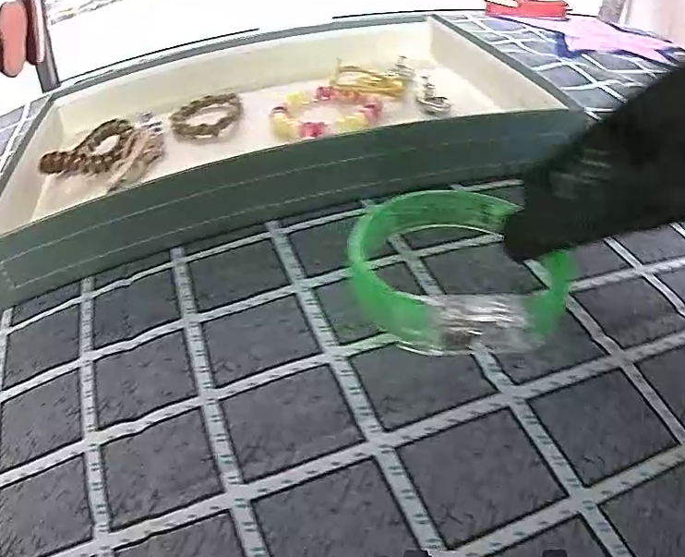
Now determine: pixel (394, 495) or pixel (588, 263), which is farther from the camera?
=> Pixel (588, 263)
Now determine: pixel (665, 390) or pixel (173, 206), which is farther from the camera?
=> Pixel (173, 206)
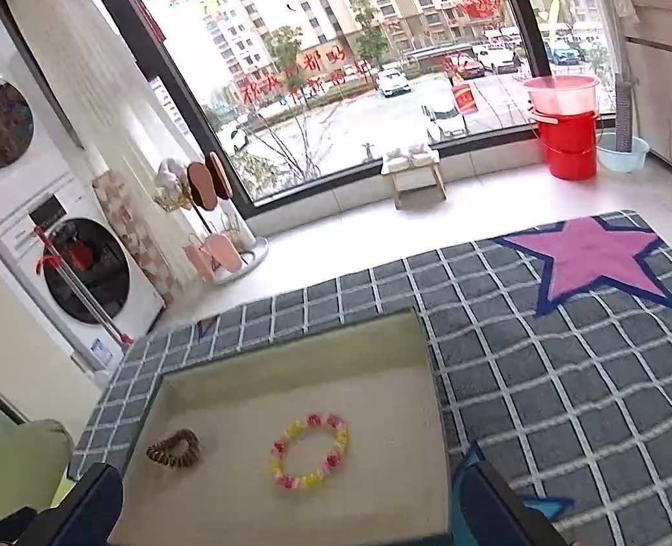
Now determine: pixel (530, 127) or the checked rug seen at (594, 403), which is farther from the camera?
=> Pixel (530, 127)
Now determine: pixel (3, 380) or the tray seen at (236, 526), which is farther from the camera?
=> Pixel (3, 380)
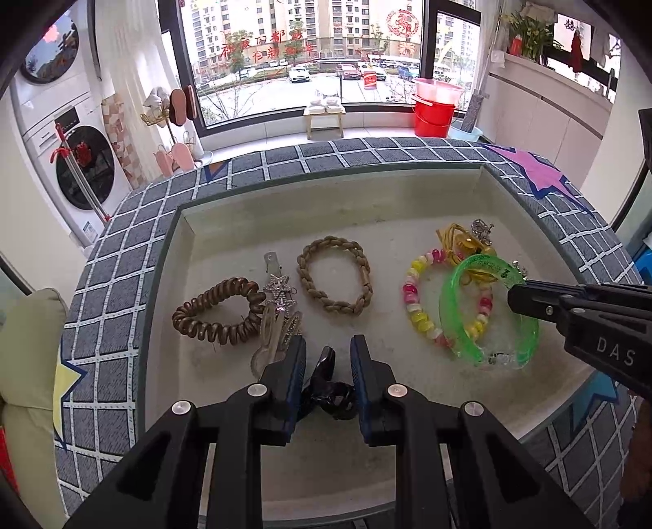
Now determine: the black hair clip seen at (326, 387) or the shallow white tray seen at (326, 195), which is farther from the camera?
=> The shallow white tray
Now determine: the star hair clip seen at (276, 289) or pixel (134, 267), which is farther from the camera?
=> Pixel (134, 267)
